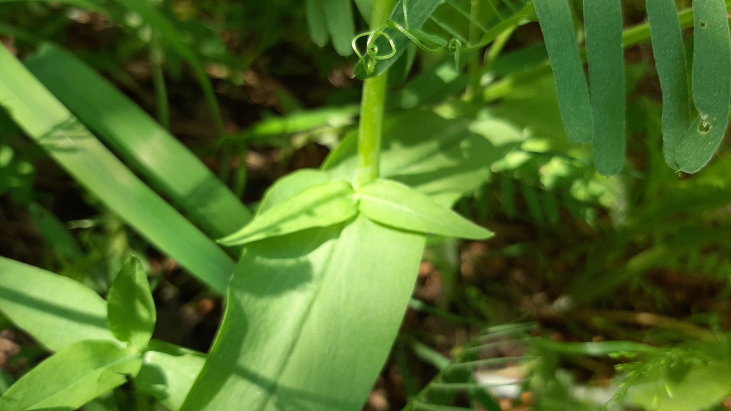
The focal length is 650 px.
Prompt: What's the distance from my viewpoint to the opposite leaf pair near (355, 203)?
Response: About 0.166 m.

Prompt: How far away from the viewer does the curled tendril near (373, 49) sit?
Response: About 0.133 m.

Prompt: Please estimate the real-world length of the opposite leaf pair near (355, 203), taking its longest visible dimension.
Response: About 0.065 m.

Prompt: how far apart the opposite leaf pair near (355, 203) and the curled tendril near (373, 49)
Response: About 0.045 m.

